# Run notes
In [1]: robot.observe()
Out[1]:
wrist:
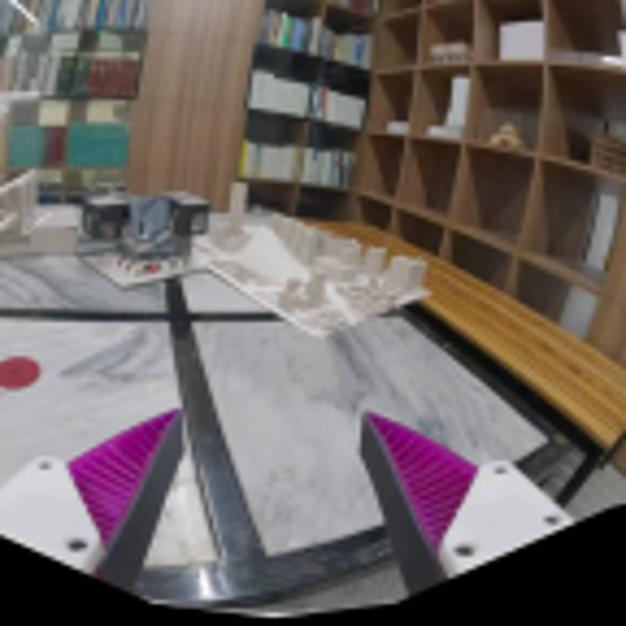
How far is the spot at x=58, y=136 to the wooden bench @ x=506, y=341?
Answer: 8.8 ft.
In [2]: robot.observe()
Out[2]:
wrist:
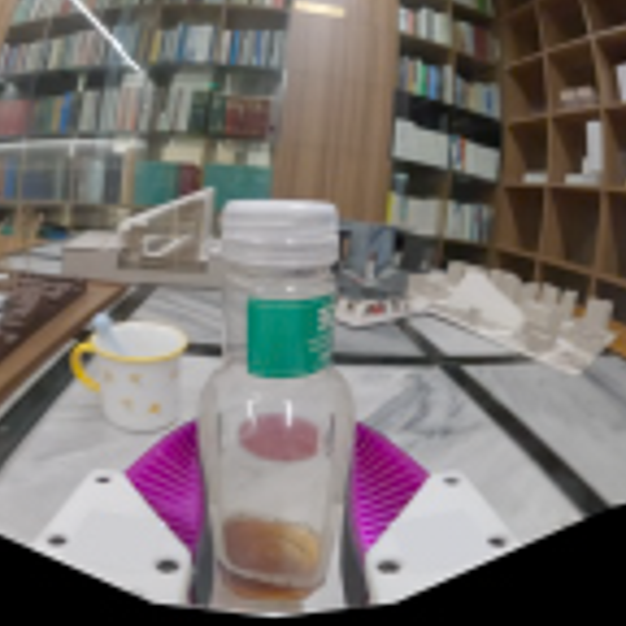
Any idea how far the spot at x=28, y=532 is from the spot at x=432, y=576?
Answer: 0.9 ft.
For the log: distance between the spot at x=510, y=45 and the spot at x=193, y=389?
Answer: 10.8 ft.
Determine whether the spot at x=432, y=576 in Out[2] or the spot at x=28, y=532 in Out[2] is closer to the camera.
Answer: The spot at x=432, y=576 in Out[2].
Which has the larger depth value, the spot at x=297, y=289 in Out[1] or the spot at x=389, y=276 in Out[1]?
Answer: The spot at x=389, y=276 in Out[1].
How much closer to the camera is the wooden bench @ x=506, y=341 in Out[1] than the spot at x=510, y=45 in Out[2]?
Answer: 3.2 ft.
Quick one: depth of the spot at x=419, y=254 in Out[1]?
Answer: 7.1 ft.
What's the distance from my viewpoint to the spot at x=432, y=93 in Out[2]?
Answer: 7.4 ft.
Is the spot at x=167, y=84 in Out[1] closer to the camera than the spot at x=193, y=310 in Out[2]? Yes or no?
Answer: No.
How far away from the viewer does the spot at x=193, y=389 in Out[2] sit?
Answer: 1.5 ft.
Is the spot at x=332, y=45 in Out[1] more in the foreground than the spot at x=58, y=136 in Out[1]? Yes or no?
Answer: No.
